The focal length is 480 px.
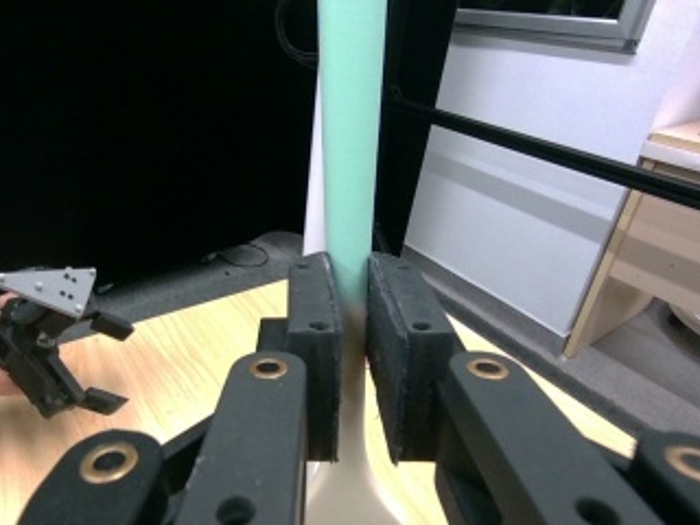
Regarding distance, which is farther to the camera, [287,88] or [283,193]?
[283,193]

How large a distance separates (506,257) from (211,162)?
1.05 m

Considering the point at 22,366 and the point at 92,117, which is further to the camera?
the point at 92,117

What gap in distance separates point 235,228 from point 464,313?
0.90 meters

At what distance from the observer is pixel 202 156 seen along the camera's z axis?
1516mm

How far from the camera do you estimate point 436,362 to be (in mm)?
77

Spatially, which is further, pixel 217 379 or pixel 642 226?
pixel 642 226

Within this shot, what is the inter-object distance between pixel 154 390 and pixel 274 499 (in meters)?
0.51

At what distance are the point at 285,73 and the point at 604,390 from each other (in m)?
1.42

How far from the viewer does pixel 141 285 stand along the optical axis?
5.458 ft

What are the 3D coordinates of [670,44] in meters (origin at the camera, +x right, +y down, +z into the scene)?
(0.760, -0.519, 1.198)

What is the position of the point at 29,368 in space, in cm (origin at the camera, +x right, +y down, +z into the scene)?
(-26.9, 8.9, 37.6)

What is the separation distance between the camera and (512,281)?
1687 millimetres

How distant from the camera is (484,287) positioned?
178.1 cm

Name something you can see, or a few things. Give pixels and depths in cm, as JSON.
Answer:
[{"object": "handle", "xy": [348, 143], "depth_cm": 8.5}]

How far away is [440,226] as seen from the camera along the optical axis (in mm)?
1860

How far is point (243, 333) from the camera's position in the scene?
0.60 meters

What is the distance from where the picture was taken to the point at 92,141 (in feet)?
4.18
